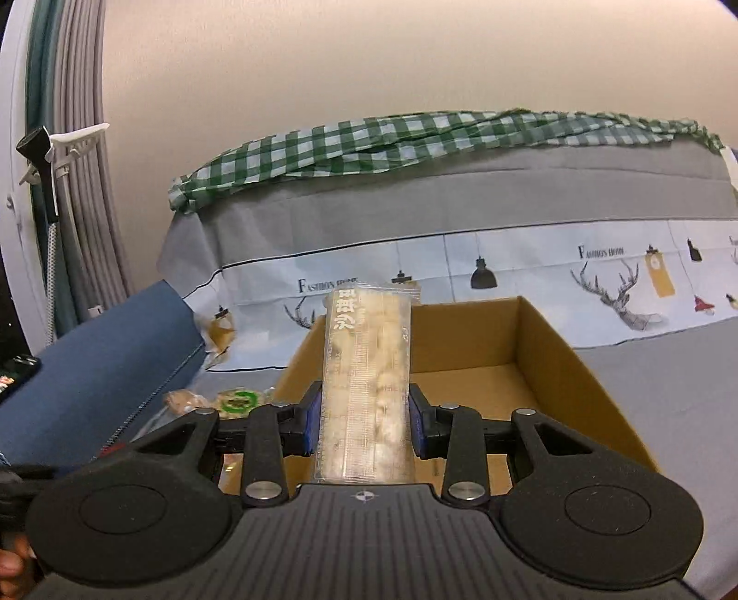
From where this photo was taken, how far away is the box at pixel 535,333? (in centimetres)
38.0 cm.
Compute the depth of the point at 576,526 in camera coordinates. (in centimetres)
4.1 cm.
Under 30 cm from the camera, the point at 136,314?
Nope.
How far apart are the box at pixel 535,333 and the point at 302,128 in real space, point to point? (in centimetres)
74.1 cm.
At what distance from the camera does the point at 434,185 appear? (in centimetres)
66.7 cm.
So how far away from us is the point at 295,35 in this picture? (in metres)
0.708 m.
